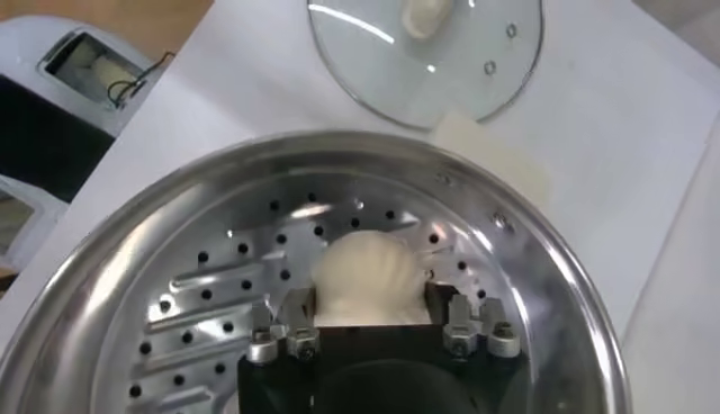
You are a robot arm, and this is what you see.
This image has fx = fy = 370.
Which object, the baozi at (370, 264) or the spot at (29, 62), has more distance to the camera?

the spot at (29, 62)

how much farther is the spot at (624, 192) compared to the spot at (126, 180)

roughly 9.8 cm

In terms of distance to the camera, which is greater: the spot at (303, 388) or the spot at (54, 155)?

the spot at (54, 155)

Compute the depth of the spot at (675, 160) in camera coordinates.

roughly 47.8 cm

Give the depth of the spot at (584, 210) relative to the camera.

roughly 44.9 cm

